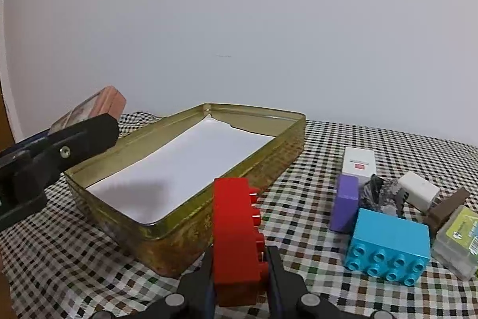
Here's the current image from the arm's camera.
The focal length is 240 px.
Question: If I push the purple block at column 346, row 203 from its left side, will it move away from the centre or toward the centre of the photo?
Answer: away from the centre

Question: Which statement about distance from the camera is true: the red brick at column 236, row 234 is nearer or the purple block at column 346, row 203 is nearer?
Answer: the red brick is nearer

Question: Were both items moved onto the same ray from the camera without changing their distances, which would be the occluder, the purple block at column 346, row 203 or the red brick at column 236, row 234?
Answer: the red brick

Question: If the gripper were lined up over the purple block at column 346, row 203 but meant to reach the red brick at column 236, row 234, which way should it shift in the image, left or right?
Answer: left

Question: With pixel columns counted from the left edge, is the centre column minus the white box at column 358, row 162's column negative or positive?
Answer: negative

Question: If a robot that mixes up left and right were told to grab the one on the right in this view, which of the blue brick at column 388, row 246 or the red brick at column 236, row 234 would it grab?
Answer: the red brick

